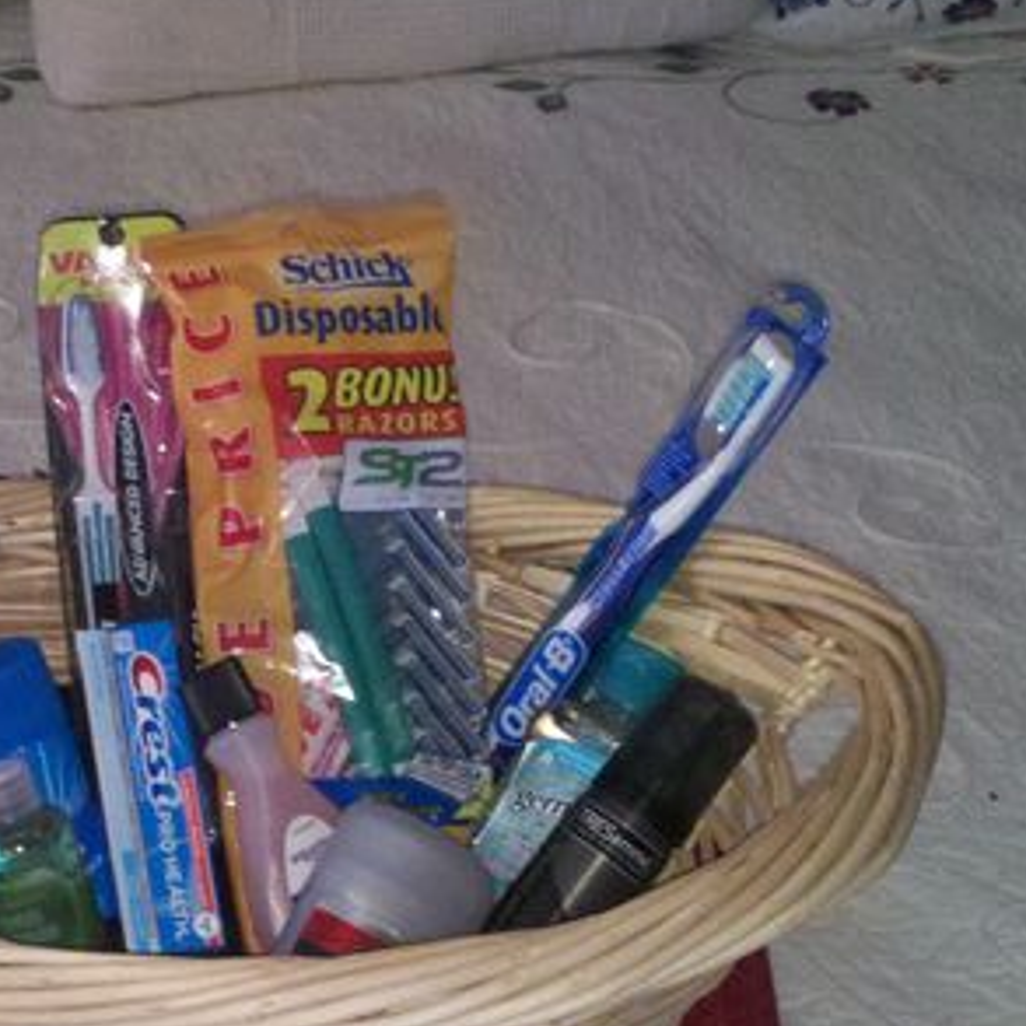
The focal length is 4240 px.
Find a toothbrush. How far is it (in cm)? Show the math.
Pixel: (670, 502)
Endpoints: (491, 758), (817, 295)
Apparent size = √((817 − 491)² + (758 − 295)²) = 566 px
Actual size ≈ 18.7 cm
Distance from the camera = focal length × actual size ÷ apparent size = 4240 × 18.7 ÷ 566 = 140.1 cm
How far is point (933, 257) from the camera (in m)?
2.156
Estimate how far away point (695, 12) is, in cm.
241.5
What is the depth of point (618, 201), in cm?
221.8
